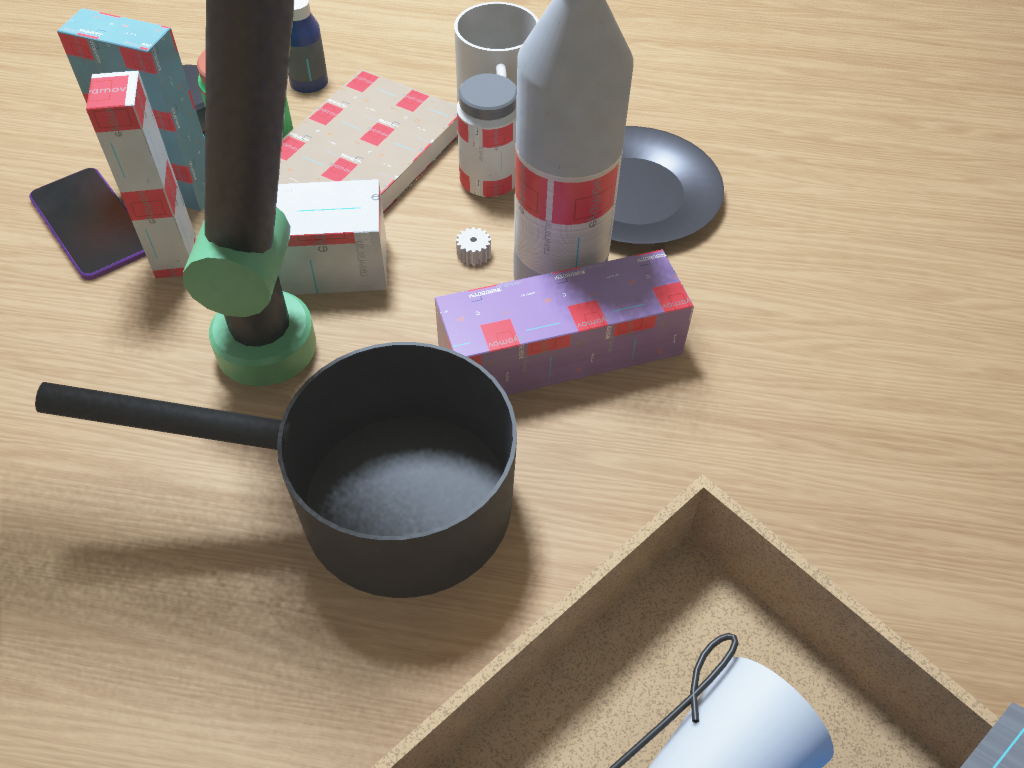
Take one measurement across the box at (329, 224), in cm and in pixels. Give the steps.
Actual size ≈ 9.9 cm
Edges: (328, 182), (333, 292)
Apparent size = √((333 - 328)² + (292 - 182)²) = 110 px
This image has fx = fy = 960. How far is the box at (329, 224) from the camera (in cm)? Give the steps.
Distance = focal length · actual size / apparent size = 960 · 9.9 / 110 = 86.4 cm
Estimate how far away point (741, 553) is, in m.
0.691
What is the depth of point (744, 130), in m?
1.040
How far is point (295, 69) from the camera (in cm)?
104.8
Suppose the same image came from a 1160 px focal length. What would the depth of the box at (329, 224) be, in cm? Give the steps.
Distance = focal length · actual size / apparent size = 1160 · 9.9 / 110 = 104.4 cm
